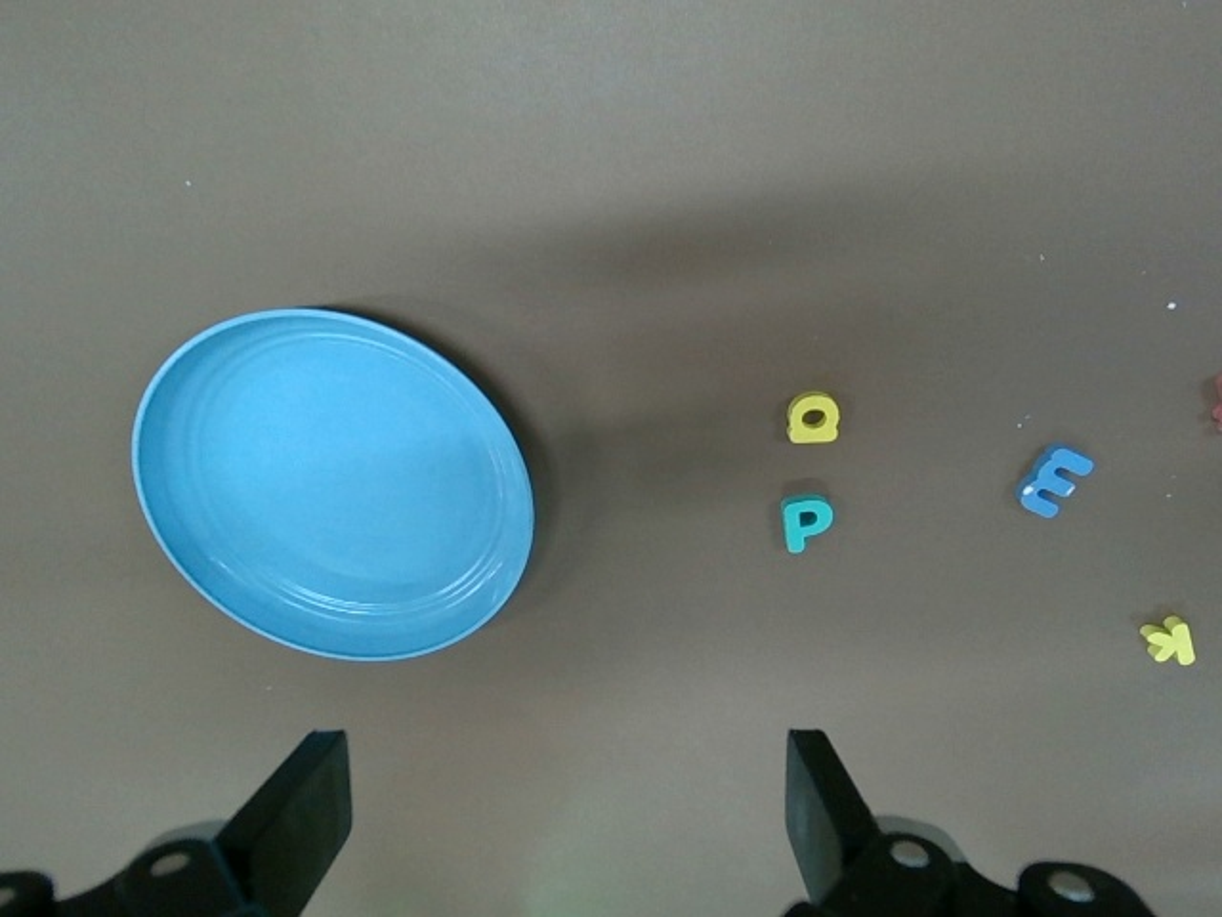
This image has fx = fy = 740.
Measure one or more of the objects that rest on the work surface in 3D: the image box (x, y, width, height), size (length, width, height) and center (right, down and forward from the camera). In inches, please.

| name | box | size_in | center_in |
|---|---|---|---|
| blue oval plate | [132, 309, 401, 352] | [7.6, 7.3, 0.8] | [-5.5, 0.7, 15.0] |

